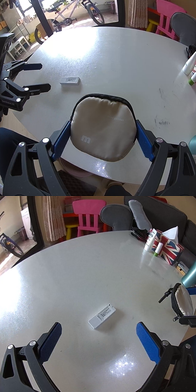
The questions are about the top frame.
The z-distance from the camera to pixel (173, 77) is 0.19 m.
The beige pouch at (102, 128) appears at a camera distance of 0.10 m.
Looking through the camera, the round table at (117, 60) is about 0.24 m away.
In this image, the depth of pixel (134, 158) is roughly 0.14 m.
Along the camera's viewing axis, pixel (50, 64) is 0.30 m out.
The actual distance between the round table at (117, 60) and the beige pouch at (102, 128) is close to 0.21 m.
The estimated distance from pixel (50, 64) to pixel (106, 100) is 0.30 m.
